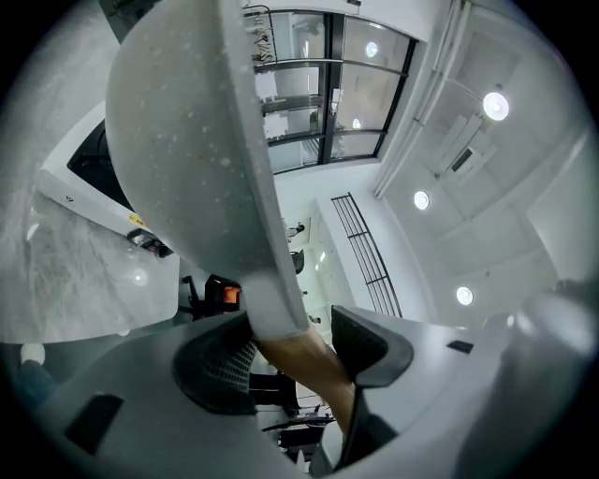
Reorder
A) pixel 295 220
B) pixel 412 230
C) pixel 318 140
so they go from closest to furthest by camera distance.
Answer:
pixel 318 140 → pixel 412 230 → pixel 295 220

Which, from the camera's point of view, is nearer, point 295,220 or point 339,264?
point 339,264

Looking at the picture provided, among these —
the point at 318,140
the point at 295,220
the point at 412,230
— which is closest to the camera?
the point at 318,140

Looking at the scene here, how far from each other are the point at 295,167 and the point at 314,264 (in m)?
4.80

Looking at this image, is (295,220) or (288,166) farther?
(295,220)

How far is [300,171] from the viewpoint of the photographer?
347.6cm

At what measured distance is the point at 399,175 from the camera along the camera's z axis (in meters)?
3.64

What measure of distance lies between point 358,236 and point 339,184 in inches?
65.90

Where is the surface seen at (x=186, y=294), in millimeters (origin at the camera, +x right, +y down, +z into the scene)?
(-983, 499, 1036)

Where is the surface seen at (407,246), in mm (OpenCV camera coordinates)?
(3524, 243, 3795)

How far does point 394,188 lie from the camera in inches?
156.83

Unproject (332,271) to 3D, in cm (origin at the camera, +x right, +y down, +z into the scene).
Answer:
(124.3, 112.5, 466.0)

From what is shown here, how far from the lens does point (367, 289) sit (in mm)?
3366

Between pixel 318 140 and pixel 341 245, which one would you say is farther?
pixel 341 245

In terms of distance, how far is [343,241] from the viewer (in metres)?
3.92

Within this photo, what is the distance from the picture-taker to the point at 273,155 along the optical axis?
9.922 ft

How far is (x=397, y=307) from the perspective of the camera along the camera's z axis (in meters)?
3.17

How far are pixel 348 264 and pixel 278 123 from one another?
369.0 cm

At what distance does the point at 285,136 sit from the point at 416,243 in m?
4.70

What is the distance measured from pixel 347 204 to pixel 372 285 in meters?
2.62

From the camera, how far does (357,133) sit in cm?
279.2

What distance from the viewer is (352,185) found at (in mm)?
4213

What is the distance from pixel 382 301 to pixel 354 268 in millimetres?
1219
